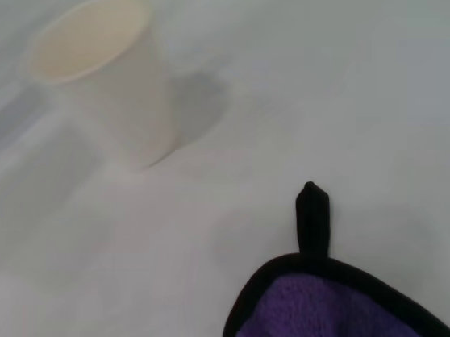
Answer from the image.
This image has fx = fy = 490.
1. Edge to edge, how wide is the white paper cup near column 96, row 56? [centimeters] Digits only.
5.7
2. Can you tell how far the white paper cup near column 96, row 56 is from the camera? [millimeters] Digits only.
296
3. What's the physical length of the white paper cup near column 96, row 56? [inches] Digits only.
3.7
